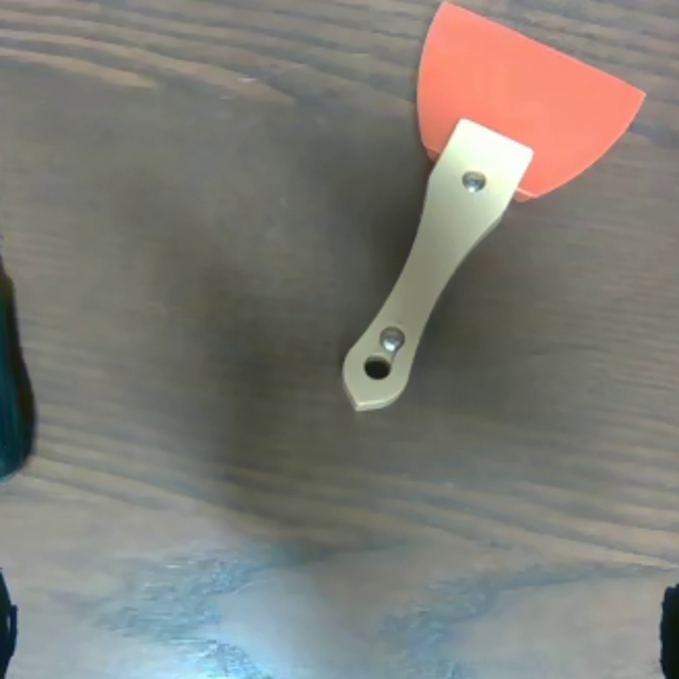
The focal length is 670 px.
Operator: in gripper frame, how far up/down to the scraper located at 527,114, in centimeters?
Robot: up: 4.5
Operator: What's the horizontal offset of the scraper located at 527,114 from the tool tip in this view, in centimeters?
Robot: right: 8.0
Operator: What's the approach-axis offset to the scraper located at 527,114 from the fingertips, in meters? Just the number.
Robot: 0.235
